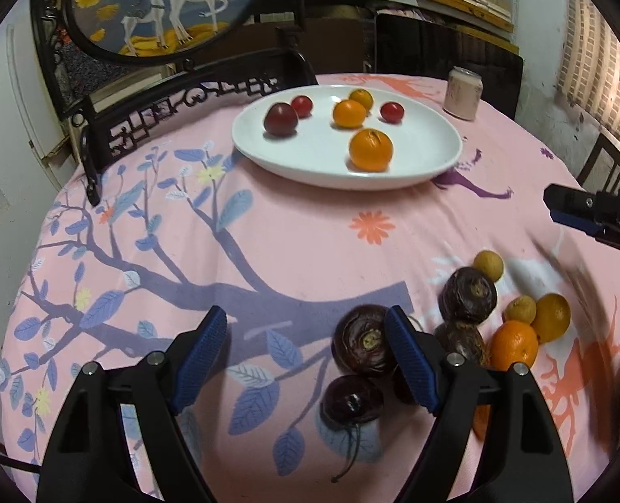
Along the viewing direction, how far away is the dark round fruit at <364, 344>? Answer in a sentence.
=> It's roughly 12 centimeters from the lens.
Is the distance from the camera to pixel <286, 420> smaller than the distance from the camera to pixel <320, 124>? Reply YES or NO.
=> YES
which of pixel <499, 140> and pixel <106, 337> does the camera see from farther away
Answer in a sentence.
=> I'd go with pixel <499, 140>.
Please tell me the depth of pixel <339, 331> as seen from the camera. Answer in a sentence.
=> Pixel <339, 331> sits about 13 centimeters away.
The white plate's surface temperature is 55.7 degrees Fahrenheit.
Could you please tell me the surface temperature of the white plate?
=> The white plate's surface temperature is 55.7 degrees Fahrenheit.
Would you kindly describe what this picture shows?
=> A gripper's dark jaws with blue pads reach over a table with a pink patterned cloth, where several dark, orange and brownish fruits lie near a white plate holding more fruit, with a can and ornate dark furniture behind.
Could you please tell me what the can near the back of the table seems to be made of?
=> The can seems to be made of metal.
